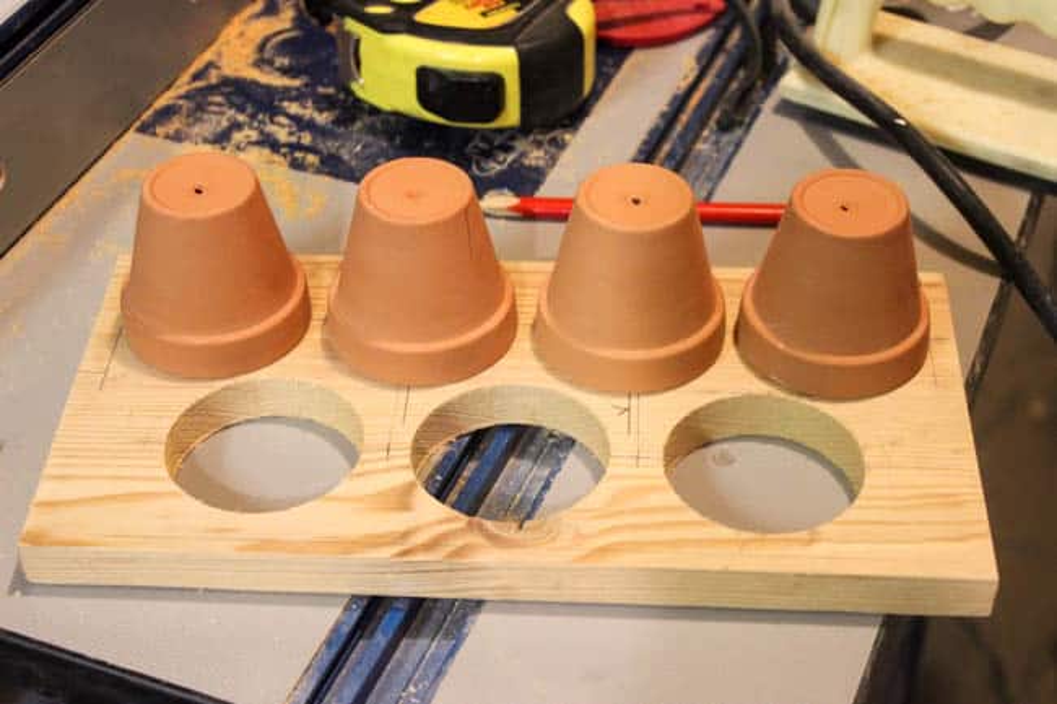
(1) distance camera the hole cut in board at (264, 446)
Report lengths in mm.
Solution: 602 mm
(2) distance camera the upside down clay pot at (838, 291)
Report lengths in mm.
Solution: 560 mm
(3) distance camera the red pencil
Report lengths in mm.
Solution: 671 mm
(4) distance camera the orange object at (631, 286)
Report lengths in mm.
Solution: 562 mm
(5) distance camera the spot at (2, 431)
Report lengths in mm.
Solution: 599 mm
